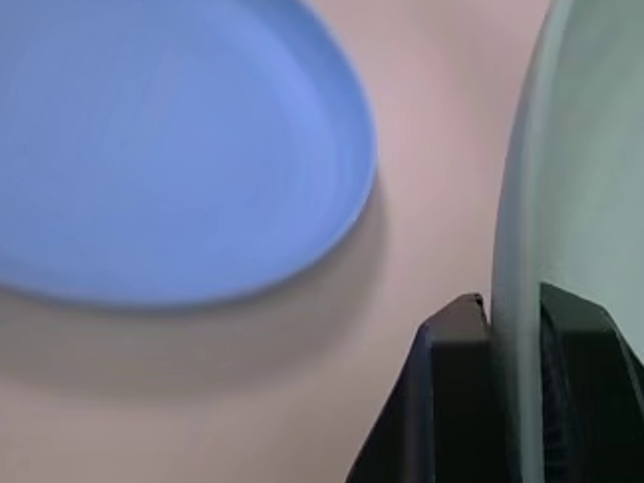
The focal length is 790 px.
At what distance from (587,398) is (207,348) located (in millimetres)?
165

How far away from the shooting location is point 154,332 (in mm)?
219

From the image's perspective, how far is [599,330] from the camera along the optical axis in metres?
0.074

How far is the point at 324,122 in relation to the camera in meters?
0.304

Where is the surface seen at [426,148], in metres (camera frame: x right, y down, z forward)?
(0.044, -0.039, 0.324)

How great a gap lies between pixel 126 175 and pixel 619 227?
0.174m

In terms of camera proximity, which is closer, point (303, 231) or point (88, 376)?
point (88, 376)

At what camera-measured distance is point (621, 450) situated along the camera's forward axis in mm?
64

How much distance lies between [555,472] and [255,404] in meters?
0.158

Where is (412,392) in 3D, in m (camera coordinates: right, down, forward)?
(0.009, 0.014, 0.073)

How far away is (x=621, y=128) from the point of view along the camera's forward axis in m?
0.111

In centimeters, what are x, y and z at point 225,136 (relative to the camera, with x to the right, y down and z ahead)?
(-3.2, -3.6, 28.0)

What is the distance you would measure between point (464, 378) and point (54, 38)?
0.238 m

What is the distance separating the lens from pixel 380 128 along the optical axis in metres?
0.320

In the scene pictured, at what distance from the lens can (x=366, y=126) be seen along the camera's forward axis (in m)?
0.297

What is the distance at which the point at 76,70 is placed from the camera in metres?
0.269

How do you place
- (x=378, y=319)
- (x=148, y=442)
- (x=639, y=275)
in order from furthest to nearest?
1. (x=378, y=319)
2. (x=148, y=442)
3. (x=639, y=275)

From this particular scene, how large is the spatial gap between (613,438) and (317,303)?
0.187 meters

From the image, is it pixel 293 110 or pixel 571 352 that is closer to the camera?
pixel 571 352

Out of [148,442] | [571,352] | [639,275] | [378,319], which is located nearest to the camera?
[571,352]

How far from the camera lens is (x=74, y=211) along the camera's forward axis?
0.233 metres
